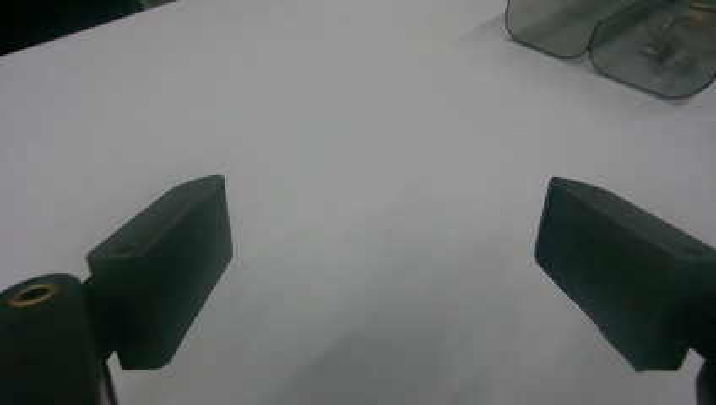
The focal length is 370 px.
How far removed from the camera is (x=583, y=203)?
3.21 inches

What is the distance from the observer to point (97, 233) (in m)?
0.160

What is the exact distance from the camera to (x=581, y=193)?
8.4cm

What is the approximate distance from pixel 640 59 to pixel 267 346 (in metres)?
0.232

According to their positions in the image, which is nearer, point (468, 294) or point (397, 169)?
point (468, 294)

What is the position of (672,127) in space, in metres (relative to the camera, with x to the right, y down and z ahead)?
(0.156, -0.037, 0.181)

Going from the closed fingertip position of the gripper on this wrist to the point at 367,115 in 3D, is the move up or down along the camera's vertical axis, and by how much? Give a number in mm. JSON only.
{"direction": "up", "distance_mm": 51}

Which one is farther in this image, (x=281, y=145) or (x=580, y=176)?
(x=281, y=145)

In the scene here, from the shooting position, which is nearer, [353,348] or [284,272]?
[353,348]

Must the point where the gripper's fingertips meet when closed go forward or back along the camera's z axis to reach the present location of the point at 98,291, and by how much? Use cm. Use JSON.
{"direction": "back", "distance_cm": 4.8}

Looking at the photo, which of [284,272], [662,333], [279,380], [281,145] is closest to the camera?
[662,333]

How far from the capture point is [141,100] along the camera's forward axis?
23.6cm

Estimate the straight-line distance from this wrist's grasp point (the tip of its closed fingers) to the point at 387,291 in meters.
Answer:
0.036

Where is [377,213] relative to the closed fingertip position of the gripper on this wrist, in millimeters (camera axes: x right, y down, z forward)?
(-2, 3, 45)

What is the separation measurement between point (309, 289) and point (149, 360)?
70mm

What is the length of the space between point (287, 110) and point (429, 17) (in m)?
0.152

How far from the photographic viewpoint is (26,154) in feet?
0.670

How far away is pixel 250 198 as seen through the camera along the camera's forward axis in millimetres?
169

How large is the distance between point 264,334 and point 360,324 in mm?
33

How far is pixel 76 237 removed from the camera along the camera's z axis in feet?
0.526

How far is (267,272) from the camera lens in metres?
0.141

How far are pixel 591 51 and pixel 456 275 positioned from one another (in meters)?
0.172

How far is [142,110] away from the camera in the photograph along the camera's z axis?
0.228 meters

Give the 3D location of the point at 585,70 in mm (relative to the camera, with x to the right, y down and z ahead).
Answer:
(138, -81, 221)

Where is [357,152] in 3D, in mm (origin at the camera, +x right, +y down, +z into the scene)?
(-1, -25, 185)

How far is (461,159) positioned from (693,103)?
131mm

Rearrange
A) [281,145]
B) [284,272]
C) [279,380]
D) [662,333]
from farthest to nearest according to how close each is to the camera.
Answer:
1. [281,145]
2. [284,272]
3. [279,380]
4. [662,333]
